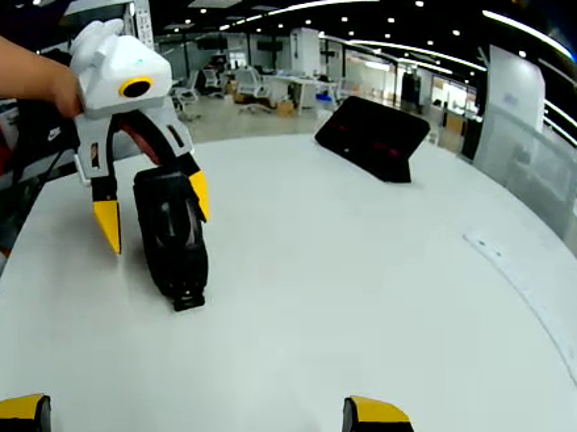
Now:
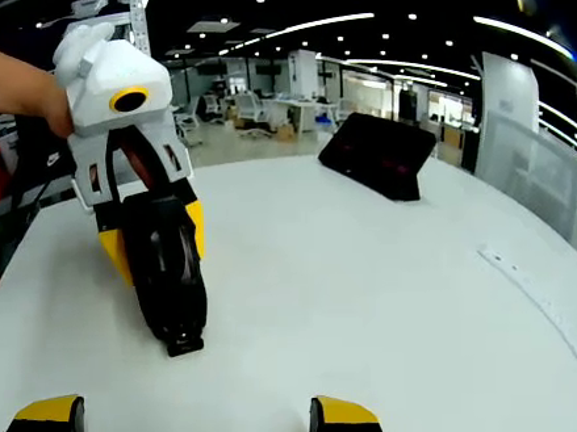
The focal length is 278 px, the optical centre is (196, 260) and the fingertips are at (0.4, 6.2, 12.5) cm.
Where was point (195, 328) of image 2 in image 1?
[197, 287]
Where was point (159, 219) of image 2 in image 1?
[168, 192]
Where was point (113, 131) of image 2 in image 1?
[118, 114]
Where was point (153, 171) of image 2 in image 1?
[157, 148]
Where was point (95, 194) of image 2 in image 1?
[93, 170]
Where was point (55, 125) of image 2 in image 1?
[63, 107]
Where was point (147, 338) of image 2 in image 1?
[154, 295]
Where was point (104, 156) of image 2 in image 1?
[105, 136]
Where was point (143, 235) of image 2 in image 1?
[152, 206]
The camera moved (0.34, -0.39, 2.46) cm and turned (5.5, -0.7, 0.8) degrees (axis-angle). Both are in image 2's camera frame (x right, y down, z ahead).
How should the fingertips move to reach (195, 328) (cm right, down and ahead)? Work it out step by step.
Same point in image 1: (197, 287)
Lens distortion: small
Corrected for the turn = (197, 287) rotated by (-5.5, 0.7, -0.8) degrees = (201, 314)
Shift in y = 314 - 328 = -14 px
Pixels from centre = 314 - 260 = 54 px
Depth = (focal length * move down - pixels from centre * move ahead) / shift = (278 * (-0.39) - 54 * 2.46) / (-14) = (-108.42 - 132.84) / (-14) = -241.26 / (-14) = 17.2 cm
Right of the camera = (x - centre x) * depth / focal length = (195 - 196) * 17.2 / 278 = -0.1 cm
Down from the camera = (y - centre y) * depth / focal length = (328 - 260) * 17.2 / 278 = 4.2 cm
From the fingertips = (right, down, depth) - fingertips = (-0.1, 4.2, 17.2) - (0.4, 6.2, 12.5) = (-0.5, -2.0, 4.7) cm
Is that point where the fingertips would close? no
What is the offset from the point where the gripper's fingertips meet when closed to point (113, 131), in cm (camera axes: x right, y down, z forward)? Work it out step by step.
Same point in image 1: (118, 114)
Lens distortion: too large to triangulate
Depth by eye: about 20.8 cm
Right of the camera: about -7.0 cm
Down from the camera: about -10.8 cm
From the fingertips = (right, down, depth) - fingertips = (-7.0, -10.8, 20.8) - (0.4, 6.2, 12.5) = (-7.4, -17.0, 8.3) cm
Is that point where the fingertips would close? no
